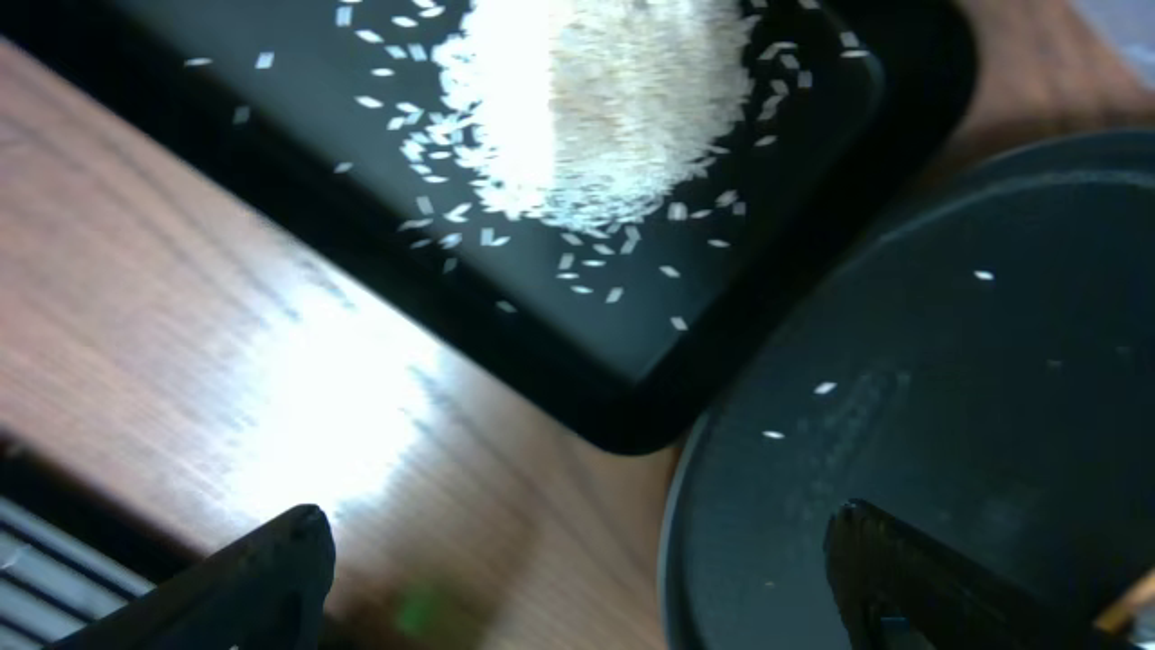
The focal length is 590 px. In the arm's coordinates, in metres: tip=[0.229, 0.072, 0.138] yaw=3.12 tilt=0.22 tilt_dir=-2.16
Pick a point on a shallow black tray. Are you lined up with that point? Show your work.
Shallow black tray: at (619, 372)
Where the gripper would land: (537, 310)
Offset right in the image ≈ 0.035 m
Offset up in the image ≈ -0.028 m
Image right, in the arm's axes = (cos(yaw), sin(yaw)) = (cos(3.12), sin(3.12)) = (-1.000, 0.022)
Image up, in the arm's axes = (-sin(yaw), cos(yaw)) = (-0.022, -1.000)
Move = offset right × image right + offset up × image up = 0.035 × (-1.000, 0.022) + (-0.028) × (-0.022, -1.000) = (-0.034, 0.029) m
Goal = tip + move = (0.229, 0.072) + (-0.034, 0.029) = (0.195, 0.101) m
Length of the move = √((-0.034)² + 0.029²) = 0.045 m
Lined up (within 0.02 m)? 0.045 ≥ 0.02, so no
